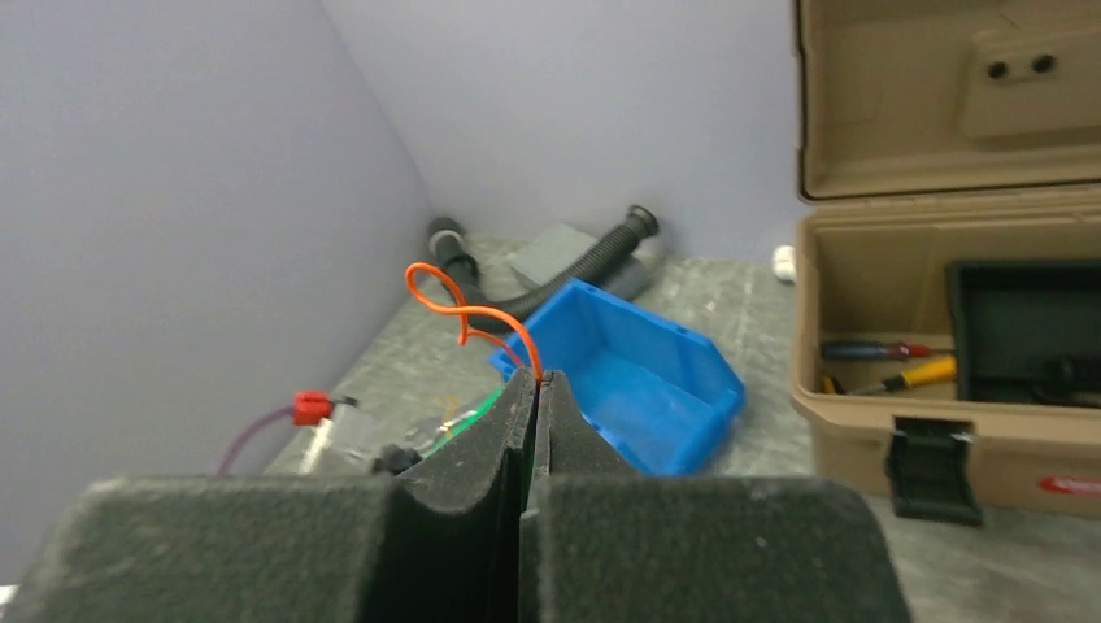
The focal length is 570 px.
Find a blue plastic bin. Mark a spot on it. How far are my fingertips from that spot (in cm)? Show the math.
Where the fingertips would meet: pixel (538, 380), depth ≈ 14.9 cm
Blue plastic bin: pixel (658, 390), depth ≈ 68.4 cm
Ahead = object depth - fingertip depth = 68.4 - 14.9 = 53.5 cm
Right of the fingertips ≈ 12.5 cm
Down from the fingertips ≈ 8.0 cm
Distance = sqrt(ahead^2 + right^2 + down^2) = sqrt(53.5^2 + 12.5^2 + 8.0^2) = 55.5 cm
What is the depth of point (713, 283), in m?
0.782
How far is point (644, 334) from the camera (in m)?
0.650
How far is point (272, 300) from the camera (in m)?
0.809
